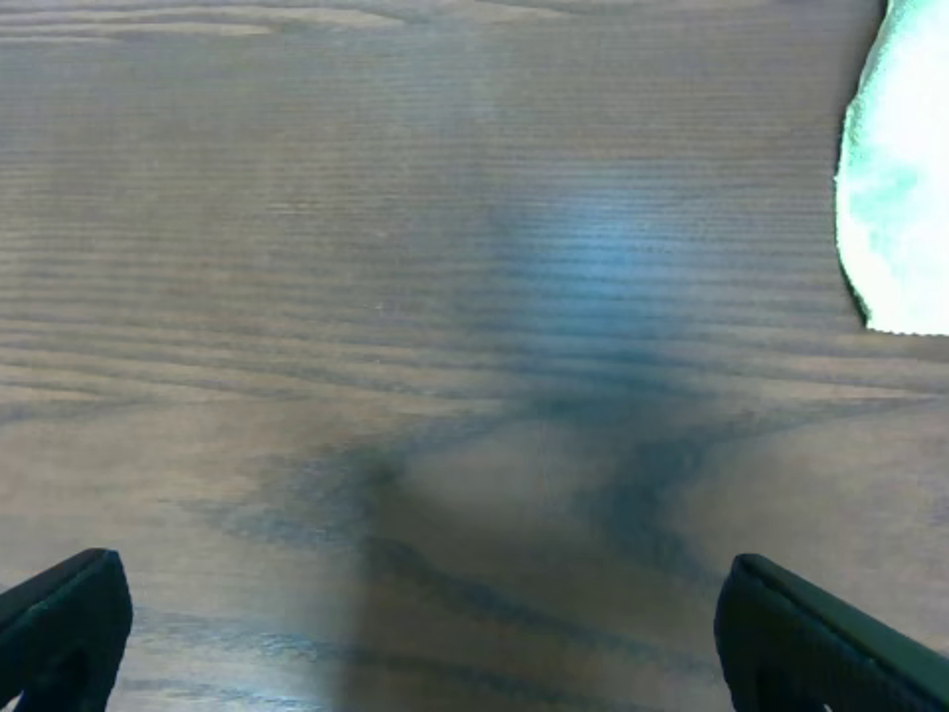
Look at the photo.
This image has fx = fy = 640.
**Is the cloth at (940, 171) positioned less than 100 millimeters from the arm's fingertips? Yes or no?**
no

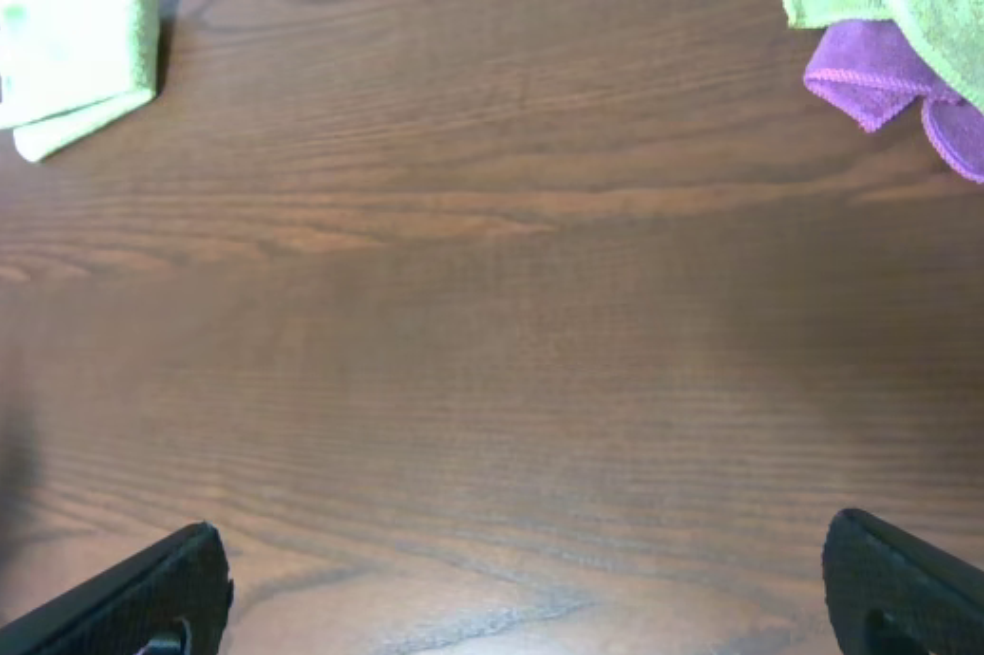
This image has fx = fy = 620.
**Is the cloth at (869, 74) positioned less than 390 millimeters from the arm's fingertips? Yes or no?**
yes

